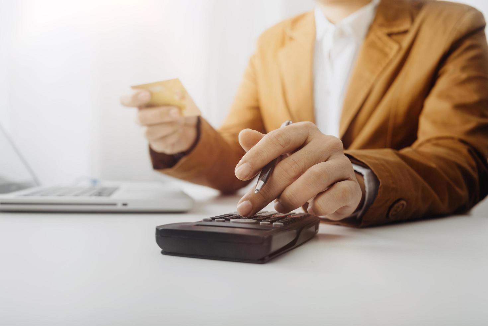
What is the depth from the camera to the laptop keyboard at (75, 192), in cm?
75.7
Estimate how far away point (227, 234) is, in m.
0.37
